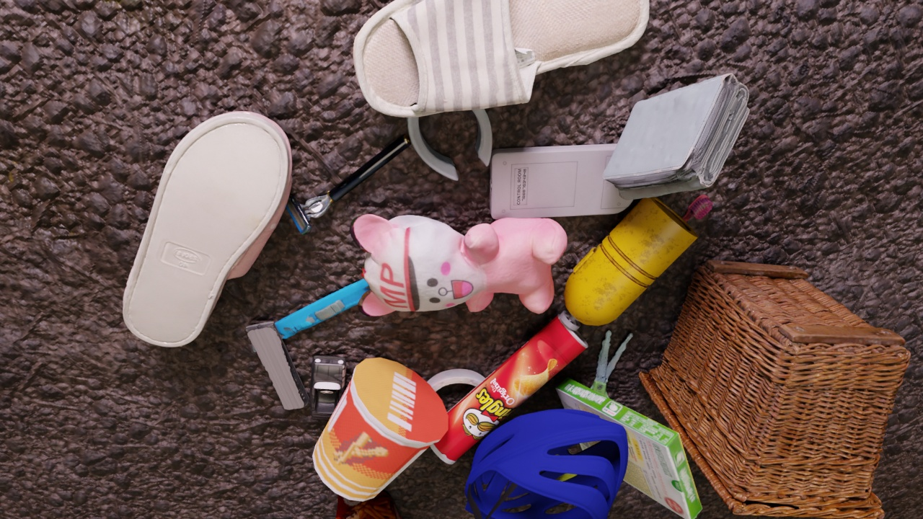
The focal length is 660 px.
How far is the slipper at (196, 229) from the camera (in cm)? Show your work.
Edge pixels: (254, 112), (161, 346)
Real span across the line of sight ≈ 24.9 cm
Span in the image = √((254 - 161)² + (346 - 112)²) = 252 px
Depth = focal length × real span / span in the image = 660 × 24.9 / 252 = 65.2 cm
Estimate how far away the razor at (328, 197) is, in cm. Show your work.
Edge pixels: (297, 228), (406, 134)
Real span across the line of sight ≈ 14.4 cm
Span in the image = √((406 - 297)² + (228 - 134)²) = 144 px
Depth = focal length × real span / span in the image = 660 × 14.4 / 144 = 66.0 cm
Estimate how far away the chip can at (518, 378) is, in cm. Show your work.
Edge pixels: (433, 452), (578, 326)
Real span across the line of sight ≈ 22.6 cm
Span in the image = √((578 - 433)² + (452 - 326)²) = 192 px
Depth = focal length × real span / span in the image = 660 × 22.6 / 192 = 77.7 cm
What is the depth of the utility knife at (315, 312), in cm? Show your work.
Edge pixels: (278, 332), (368, 286)
Real span across the line of sight ≈ 11.4 cm
Span in the image = √((368 - 278)² + (332 - 286)²) = 101 px
Depth = focal length × real span / span in the image = 660 × 11.4 / 101 = 74.5 cm
